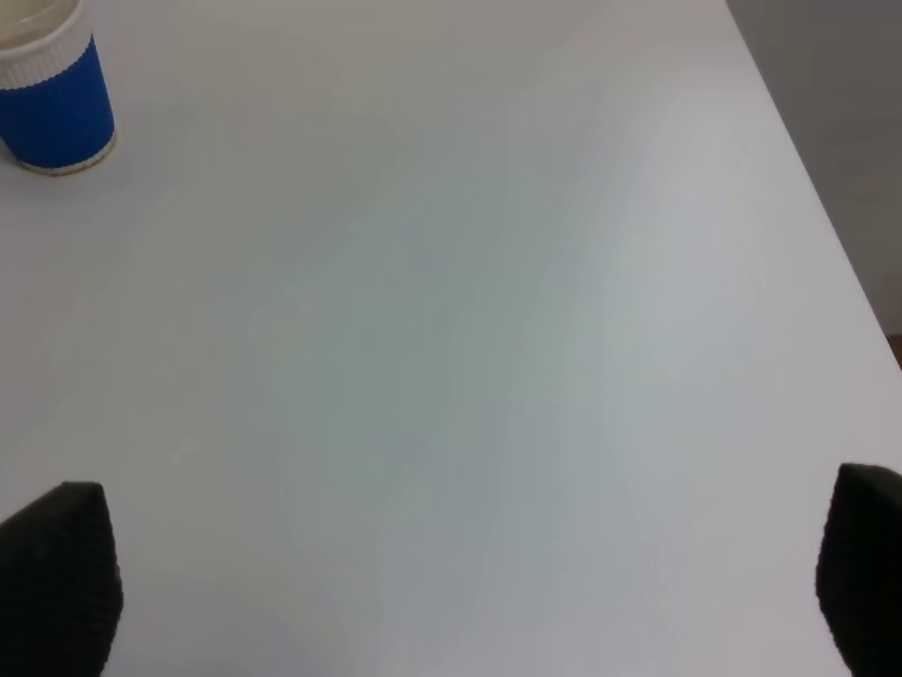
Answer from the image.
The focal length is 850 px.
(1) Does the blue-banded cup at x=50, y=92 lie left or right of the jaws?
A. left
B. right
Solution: A
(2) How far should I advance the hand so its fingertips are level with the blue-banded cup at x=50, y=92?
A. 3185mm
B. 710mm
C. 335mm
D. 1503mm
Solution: C
